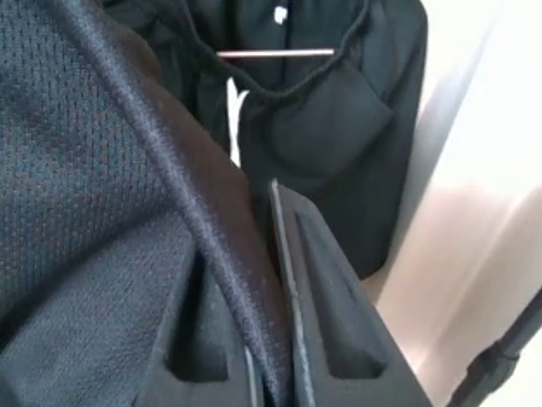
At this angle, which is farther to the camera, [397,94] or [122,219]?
[397,94]

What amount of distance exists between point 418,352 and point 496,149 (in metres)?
0.427

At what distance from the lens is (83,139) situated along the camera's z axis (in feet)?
0.394

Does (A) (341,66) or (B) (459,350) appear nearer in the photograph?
(A) (341,66)

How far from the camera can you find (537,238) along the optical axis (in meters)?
0.699

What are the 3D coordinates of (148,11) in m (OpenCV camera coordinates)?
(-0.124, -0.193, 0.563)

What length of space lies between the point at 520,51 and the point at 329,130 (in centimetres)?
20.8

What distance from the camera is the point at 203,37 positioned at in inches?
23.66

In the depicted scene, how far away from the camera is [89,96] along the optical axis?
0.116 m

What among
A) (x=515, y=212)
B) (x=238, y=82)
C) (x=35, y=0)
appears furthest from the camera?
(x=515, y=212)

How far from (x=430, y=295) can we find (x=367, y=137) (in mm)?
343

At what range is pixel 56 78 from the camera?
115 millimetres

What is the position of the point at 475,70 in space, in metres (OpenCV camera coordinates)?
(0.219, -0.143, 0.636)

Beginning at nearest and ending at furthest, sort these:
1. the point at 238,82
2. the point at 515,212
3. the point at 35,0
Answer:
the point at 35,0 < the point at 238,82 < the point at 515,212

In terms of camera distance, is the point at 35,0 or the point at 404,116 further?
the point at 404,116

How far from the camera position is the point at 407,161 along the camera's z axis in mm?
749

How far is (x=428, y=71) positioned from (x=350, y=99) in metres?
0.123

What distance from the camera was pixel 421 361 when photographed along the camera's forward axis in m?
0.987

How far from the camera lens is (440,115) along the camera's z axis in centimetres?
68.9

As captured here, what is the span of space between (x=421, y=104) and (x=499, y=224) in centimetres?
19.6

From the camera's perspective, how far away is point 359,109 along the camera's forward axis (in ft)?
2.067

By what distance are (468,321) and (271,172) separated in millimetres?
427

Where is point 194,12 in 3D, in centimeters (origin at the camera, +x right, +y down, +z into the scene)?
(-8.1, -20.0, 59.4)
